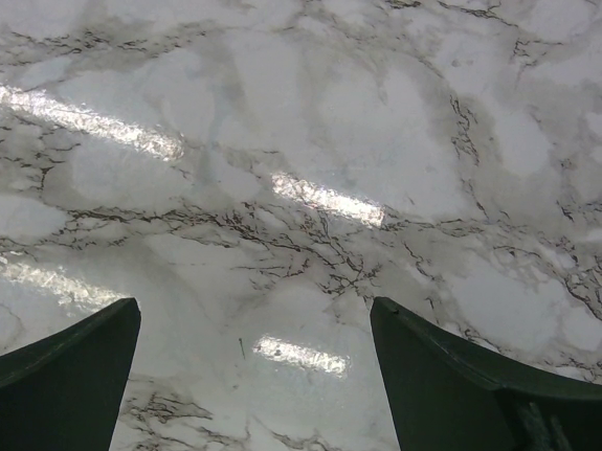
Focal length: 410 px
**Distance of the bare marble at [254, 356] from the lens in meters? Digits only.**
0.250

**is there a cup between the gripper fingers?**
no, there's no cup there.

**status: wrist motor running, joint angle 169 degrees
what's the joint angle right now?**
169 degrees

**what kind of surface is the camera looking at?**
a shiny marble-look surface

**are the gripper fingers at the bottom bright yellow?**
no, they're dark grey or black

